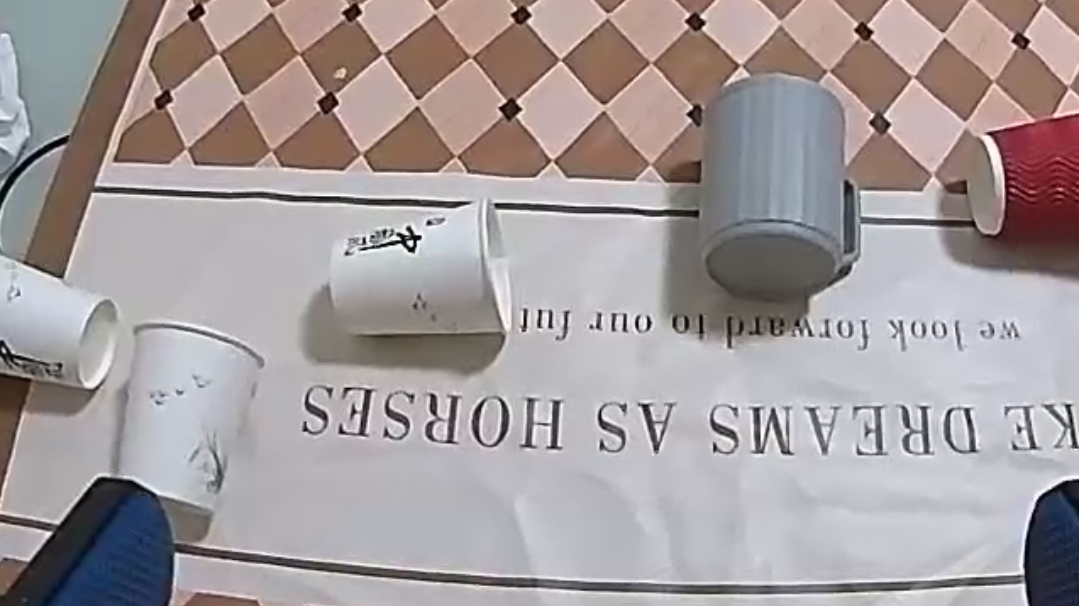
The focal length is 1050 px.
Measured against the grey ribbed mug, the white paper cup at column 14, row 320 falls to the left in the image.
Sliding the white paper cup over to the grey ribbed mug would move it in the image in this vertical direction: up.
